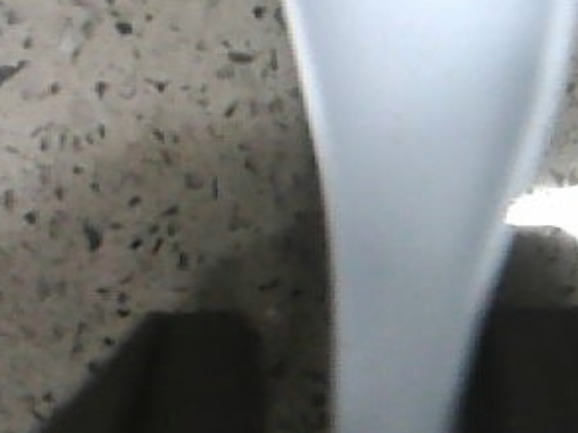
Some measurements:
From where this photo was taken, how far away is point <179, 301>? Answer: 13.9 centimetres.
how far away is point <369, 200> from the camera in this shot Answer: 10.7 centimetres.
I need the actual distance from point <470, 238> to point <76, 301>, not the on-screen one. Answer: 6.2 centimetres.
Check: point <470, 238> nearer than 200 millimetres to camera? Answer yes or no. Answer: Yes.
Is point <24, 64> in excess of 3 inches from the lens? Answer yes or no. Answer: Yes.
